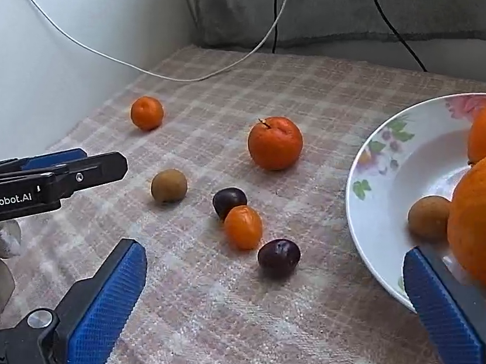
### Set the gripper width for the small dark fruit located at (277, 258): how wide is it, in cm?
approximately 2.3cm

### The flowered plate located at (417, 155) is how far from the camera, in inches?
approximately 8.8in

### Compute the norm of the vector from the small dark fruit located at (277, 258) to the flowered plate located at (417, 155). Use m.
approximately 0.113m

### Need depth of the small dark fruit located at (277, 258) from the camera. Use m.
approximately 0.194m

